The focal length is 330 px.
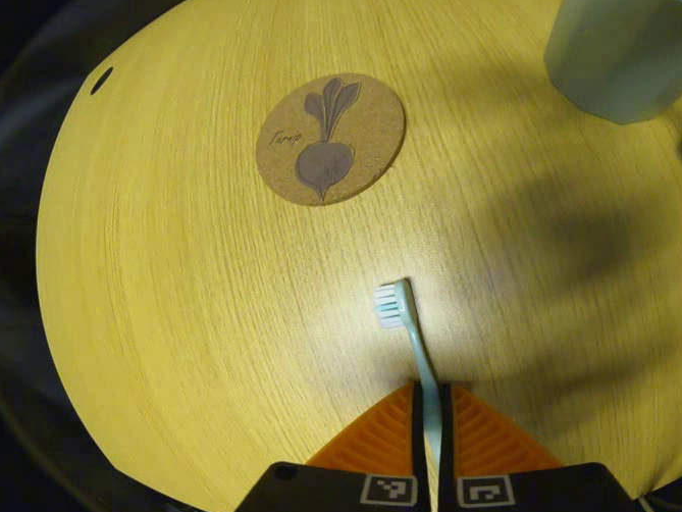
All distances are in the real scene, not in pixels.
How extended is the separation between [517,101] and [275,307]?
0.173 meters

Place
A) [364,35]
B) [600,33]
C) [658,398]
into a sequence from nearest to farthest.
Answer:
[600,33], [658,398], [364,35]

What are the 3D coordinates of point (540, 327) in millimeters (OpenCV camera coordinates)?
(87, 37, 122)

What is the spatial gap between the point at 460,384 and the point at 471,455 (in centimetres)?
5.6

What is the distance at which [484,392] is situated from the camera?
0.128 meters

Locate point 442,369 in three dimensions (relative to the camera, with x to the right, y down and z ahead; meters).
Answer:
(0.044, 0.060, 0.136)

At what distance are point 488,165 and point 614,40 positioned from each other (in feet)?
0.298

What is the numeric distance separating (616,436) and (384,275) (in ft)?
0.525

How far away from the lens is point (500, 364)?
127mm

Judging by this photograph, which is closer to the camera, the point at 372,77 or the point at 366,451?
the point at 366,451

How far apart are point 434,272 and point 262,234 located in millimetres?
93

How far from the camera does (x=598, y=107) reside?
0.357ft

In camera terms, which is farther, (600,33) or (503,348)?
(503,348)

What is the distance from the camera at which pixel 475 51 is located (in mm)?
143

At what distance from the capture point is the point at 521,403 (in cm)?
12.2

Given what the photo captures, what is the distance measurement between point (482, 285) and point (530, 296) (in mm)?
23

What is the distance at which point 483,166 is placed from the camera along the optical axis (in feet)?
0.450

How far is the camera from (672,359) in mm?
92

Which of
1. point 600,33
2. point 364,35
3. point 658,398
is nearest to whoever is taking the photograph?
point 600,33

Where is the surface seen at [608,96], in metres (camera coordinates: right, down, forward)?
(0.116, -0.089, 0.097)

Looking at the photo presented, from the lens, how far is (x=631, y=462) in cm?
9.2

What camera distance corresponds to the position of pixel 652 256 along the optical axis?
0.103 meters

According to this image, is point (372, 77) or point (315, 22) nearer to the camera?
point (372, 77)
